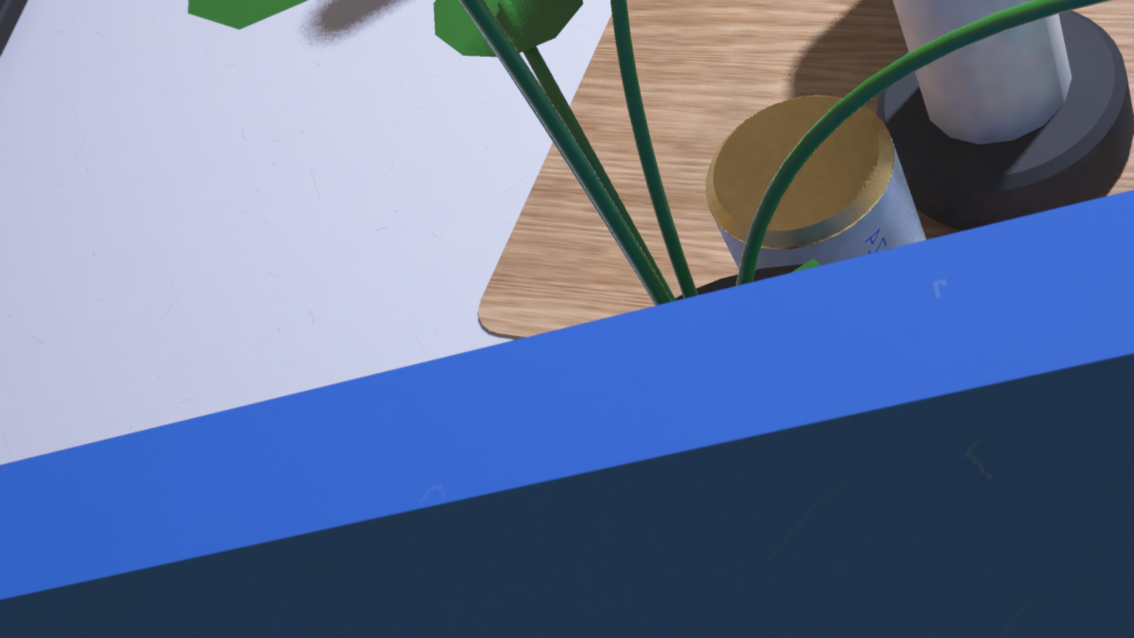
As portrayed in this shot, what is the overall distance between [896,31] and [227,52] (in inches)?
14.73

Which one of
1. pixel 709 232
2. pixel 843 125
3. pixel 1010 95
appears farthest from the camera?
pixel 709 232

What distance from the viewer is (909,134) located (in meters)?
0.69

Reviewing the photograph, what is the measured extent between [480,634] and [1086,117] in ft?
1.67

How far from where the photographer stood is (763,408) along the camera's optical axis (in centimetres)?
18.4

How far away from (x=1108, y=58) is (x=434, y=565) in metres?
0.54

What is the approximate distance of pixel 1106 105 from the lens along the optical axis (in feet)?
2.19

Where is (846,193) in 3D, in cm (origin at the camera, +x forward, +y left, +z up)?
(57.6, -9.3, 4.1)

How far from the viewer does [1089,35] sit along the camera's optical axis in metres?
0.69

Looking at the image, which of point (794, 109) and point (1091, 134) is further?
point (1091, 134)

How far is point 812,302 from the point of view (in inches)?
7.47

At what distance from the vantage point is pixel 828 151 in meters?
0.59

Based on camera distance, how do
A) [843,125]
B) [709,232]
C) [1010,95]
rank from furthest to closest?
[709,232], [1010,95], [843,125]

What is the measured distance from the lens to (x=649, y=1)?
0.84 m

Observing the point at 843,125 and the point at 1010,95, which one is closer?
the point at 843,125

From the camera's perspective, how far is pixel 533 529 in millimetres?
198

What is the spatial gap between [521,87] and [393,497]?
7.17 inches

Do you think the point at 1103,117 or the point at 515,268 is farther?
the point at 515,268

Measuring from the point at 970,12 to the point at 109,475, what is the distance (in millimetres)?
471

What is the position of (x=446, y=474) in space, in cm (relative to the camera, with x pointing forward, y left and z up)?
(19.5, 1.3, -1.7)

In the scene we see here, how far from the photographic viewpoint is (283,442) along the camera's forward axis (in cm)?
20.6

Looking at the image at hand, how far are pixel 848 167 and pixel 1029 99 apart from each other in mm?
117

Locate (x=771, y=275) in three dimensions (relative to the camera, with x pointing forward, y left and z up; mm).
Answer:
(554, -65, 14)
